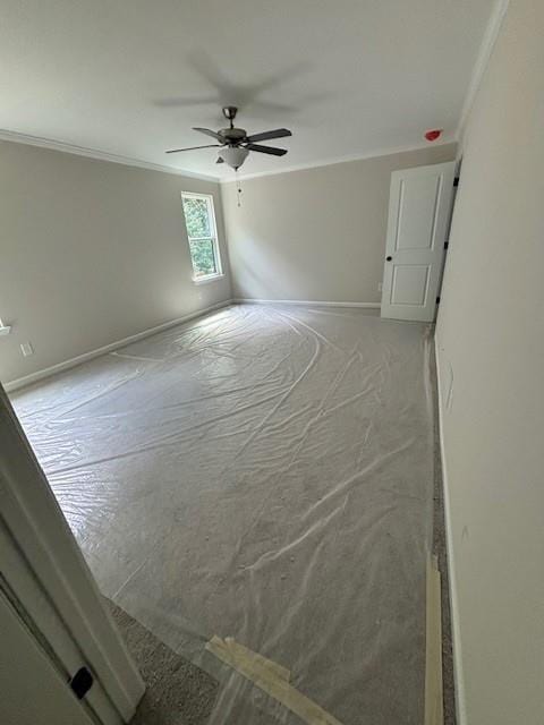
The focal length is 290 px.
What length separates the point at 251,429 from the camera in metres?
2.13

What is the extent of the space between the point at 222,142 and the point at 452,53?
70.4 inches

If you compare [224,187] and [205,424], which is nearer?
[205,424]

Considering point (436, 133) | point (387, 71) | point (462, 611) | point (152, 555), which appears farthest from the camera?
point (436, 133)

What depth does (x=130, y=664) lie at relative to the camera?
0.84 meters

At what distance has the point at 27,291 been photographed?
3.02m

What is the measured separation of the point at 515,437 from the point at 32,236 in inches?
160

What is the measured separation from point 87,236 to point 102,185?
67 cm

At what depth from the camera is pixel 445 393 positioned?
197 cm

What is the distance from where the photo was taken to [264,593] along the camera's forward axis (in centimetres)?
115

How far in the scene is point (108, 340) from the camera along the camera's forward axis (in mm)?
3863

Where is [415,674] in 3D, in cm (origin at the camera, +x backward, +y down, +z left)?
(-91, 98, -45)

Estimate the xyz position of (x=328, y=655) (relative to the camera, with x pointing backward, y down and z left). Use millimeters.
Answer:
(-970, 974, -187)

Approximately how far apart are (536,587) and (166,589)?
124 cm

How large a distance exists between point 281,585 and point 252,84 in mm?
3117

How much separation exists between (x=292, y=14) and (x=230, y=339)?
9.74 ft

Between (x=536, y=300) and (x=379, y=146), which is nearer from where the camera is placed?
(x=536, y=300)

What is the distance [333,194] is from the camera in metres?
4.63

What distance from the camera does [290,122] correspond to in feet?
9.60

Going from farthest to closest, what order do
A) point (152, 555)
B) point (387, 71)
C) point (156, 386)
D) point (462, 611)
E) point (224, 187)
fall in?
point (224, 187)
point (156, 386)
point (387, 71)
point (152, 555)
point (462, 611)

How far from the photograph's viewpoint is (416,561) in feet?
4.02

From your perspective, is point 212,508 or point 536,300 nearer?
point 536,300

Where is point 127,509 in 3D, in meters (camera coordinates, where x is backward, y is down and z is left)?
(-1.58, 0.79, 0.78)
